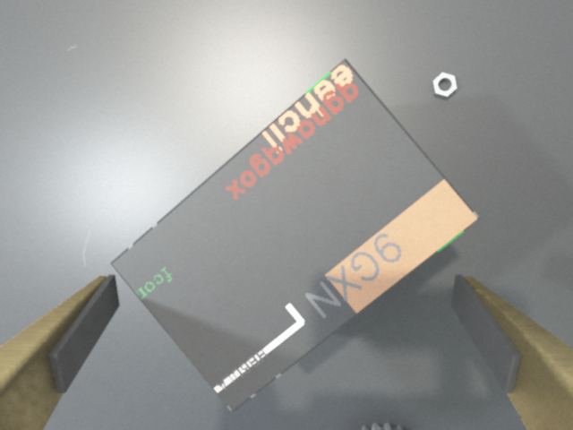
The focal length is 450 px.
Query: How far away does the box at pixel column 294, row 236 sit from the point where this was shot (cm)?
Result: 13.1cm or so.
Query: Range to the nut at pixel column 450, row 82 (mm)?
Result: It's roughly 212mm from the lens.
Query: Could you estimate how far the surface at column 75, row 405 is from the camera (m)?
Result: Its depth is about 0.246m.
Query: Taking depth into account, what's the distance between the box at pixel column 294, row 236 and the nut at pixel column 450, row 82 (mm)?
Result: That's roughly 129mm.
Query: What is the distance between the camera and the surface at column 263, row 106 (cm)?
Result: Roughly 22.5cm from the viewpoint.
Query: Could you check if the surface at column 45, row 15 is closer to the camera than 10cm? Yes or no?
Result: No.
